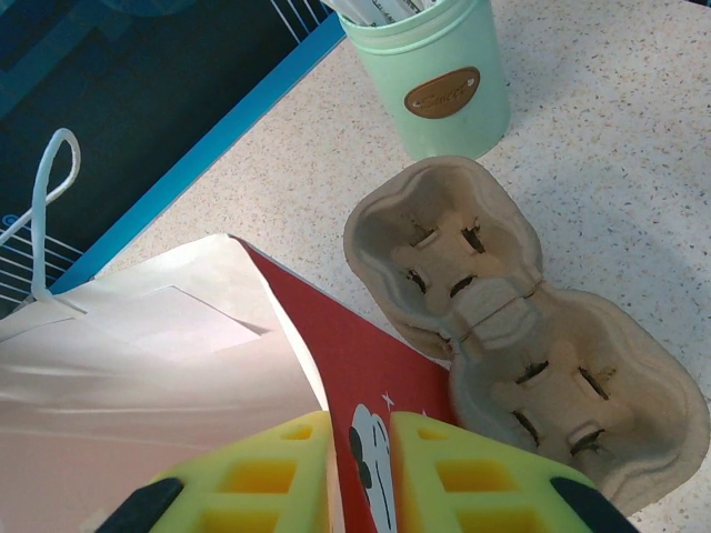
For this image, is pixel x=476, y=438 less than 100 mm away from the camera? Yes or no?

Yes

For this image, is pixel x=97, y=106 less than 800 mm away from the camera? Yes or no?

Yes

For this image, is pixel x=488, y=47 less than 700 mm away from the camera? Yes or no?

Yes

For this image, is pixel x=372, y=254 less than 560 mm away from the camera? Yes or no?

Yes

